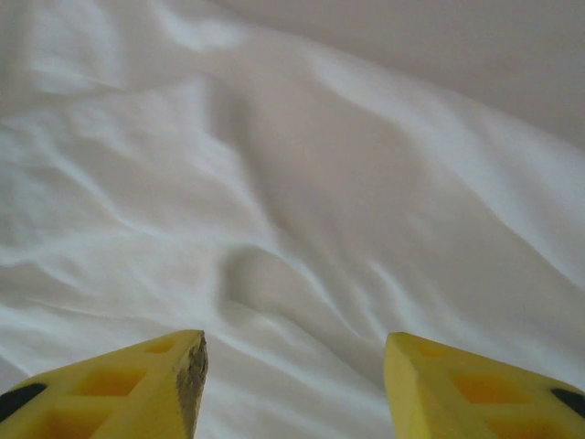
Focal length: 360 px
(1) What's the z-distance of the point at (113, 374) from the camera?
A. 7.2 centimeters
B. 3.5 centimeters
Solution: A
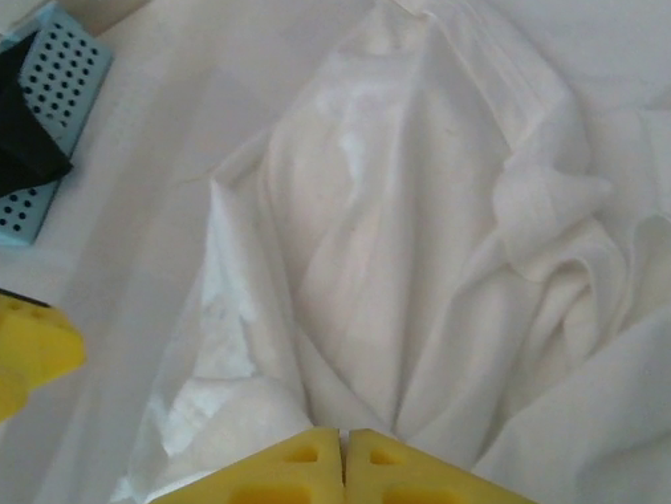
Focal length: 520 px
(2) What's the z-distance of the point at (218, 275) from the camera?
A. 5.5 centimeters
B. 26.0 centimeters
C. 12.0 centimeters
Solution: B
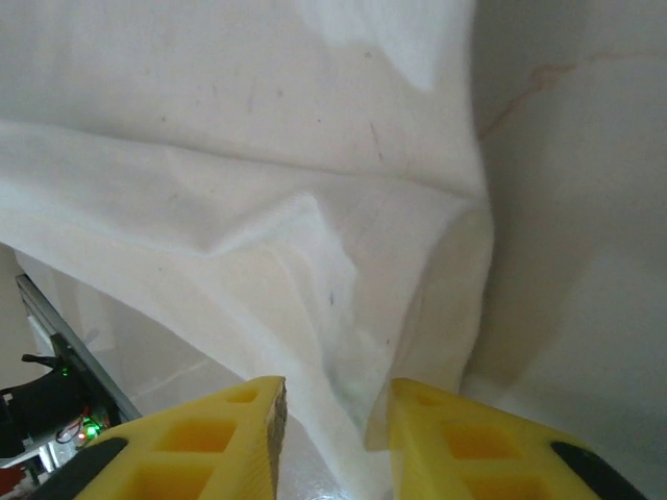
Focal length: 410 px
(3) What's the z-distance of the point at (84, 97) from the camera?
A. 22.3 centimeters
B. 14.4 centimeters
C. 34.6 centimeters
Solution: A
